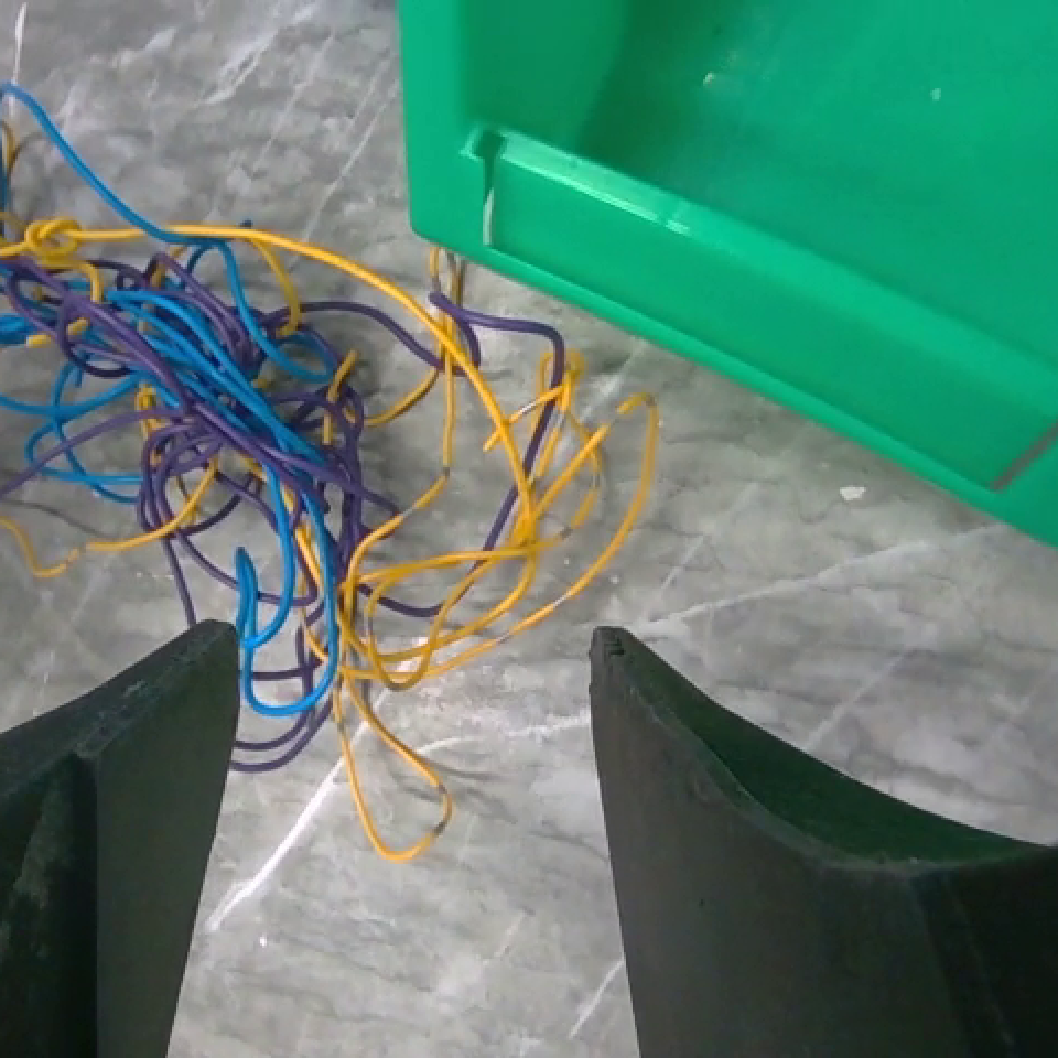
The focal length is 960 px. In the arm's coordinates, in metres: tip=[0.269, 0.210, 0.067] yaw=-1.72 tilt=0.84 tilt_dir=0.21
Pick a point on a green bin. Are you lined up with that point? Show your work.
Green bin: pixel (984, 219)
Spot straight below the gripper: (520, 588)
Gap right in the picture ≈ 0.084 m
Gap up in the picture ≈ 0.069 m
Picture right, in the arm's axes = (cos(yaw), sin(yaw)) = (cos(-1.72), sin(-1.72)) = (-0.149, -0.989)
Picture up, in the arm's axes = (-sin(yaw), cos(yaw)) = (0.989, -0.149)
Move = gap right * picture right + gap up * picture up = 0.084 * (-0.149, -0.989) + 0.069 * (0.989, -0.149) = (0.056, -0.093) m
New position = tip + move = (0.269, 0.210) + (0.056, -0.093) = (0.325, 0.117) m
Distance to move = sqrt(0.056^2 + (-0.093)^2) = 0.109 m
Lined up (within 0.02 m)? 0.109 >= 0.02, so no
